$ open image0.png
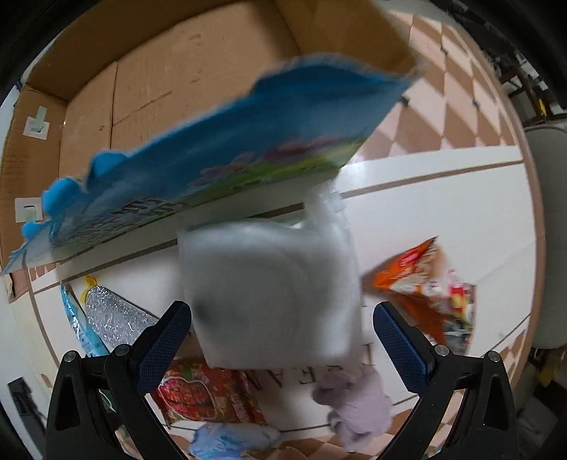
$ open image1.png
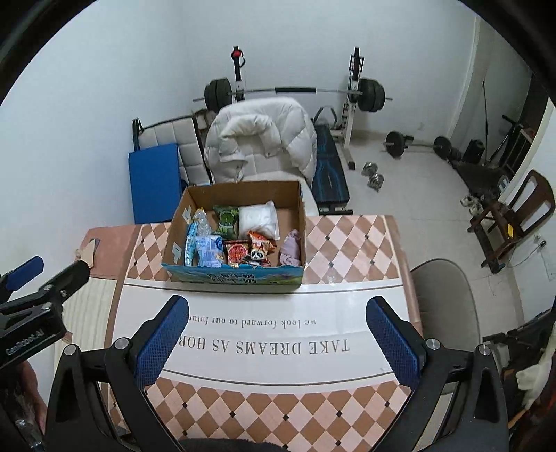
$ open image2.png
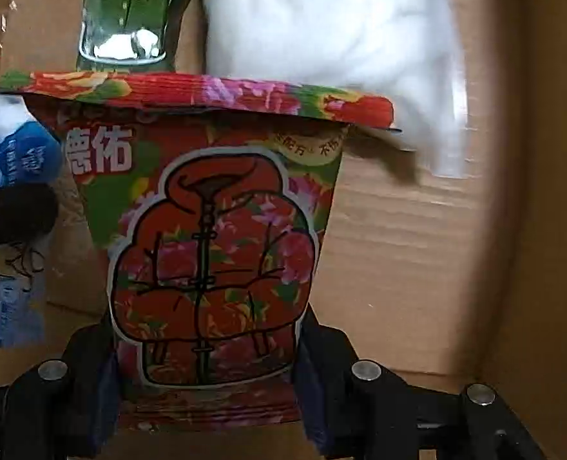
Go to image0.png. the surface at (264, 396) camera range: 20.4 centimeters
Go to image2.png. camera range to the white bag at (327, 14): 13.2 centimeters
